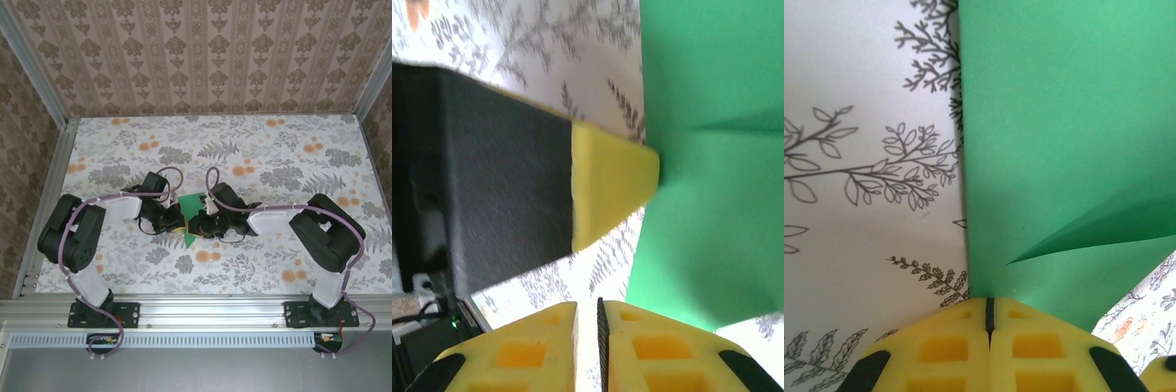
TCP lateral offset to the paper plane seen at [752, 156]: right 1.7 inches
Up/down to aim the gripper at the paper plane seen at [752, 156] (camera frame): up
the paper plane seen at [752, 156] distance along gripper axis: 0.5 inches
